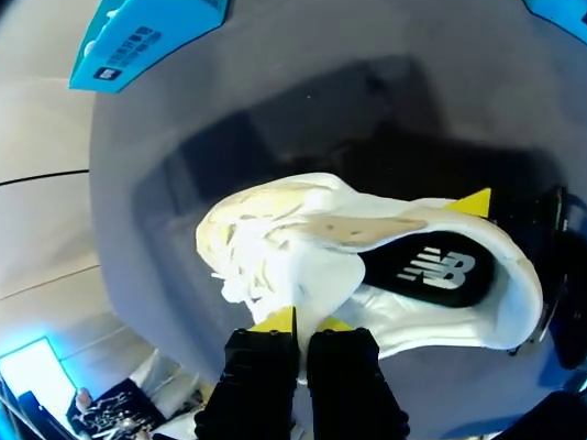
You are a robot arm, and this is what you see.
Question: Looking at this photo, would you say the spot at (128, 332) is nearer to the camera than the spot at (374, 188)?
Answer: no

Question: In this picture, how far from the camera is the spot at (397, 391)?
Answer: About 216 mm from the camera.

Question: Let me check the distance from the spot at (225, 191) to the spot at (128, 332).
Answer: Roughly 2092 mm.

Question: farther from camera: the spot at (156, 307) than the spot at (225, 191)?
Answer: yes

Question: What's the extra depth of the spot at (196, 266) beyond the spot at (300, 90)?
Answer: The spot at (196, 266) is 106 mm farther back.

Question: The spot at (374, 188) is how far from the spot at (300, 90)?
Answer: 120 mm

